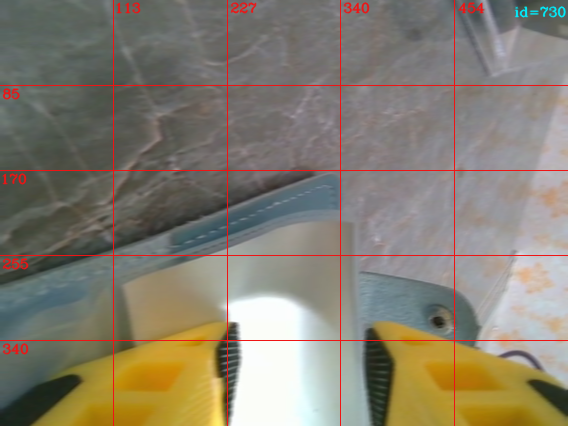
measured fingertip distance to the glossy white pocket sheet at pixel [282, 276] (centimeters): 1.7
